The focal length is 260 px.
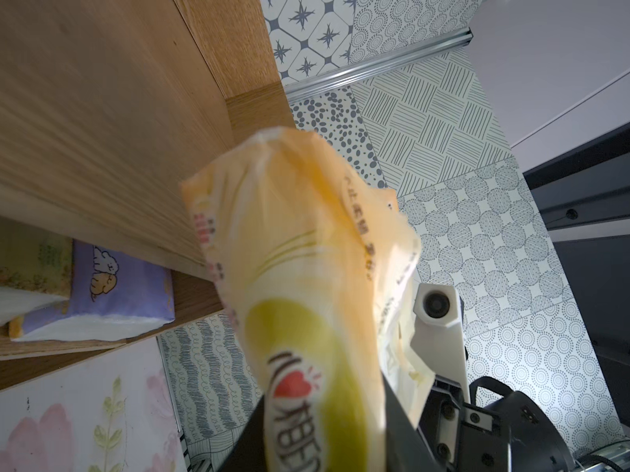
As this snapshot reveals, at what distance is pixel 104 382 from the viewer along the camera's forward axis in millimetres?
443

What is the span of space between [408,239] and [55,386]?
508 mm

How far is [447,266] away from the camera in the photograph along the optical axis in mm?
637

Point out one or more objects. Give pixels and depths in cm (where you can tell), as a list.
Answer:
- lavender pack (118, 286): 21.2 cm
- yellow-green pack (8, 262)

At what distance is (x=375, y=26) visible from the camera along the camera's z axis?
0.586 meters

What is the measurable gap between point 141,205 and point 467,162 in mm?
741

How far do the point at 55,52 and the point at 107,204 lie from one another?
48 millimetres

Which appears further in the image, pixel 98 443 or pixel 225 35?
pixel 98 443

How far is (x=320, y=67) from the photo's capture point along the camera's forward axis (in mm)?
663

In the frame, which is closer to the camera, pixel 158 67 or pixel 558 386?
pixel 158 67

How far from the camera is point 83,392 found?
0.406 metres

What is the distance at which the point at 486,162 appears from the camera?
2.157 feet

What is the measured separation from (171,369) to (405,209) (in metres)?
0.679

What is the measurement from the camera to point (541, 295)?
617 millimetres

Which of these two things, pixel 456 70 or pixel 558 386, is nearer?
pixel 558 386

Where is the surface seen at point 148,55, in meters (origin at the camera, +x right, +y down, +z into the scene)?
(-0.097, -0.099, 0.158)

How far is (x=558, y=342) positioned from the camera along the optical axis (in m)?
0.607

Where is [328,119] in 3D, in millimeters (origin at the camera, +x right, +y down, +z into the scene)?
(39, -293, 702)
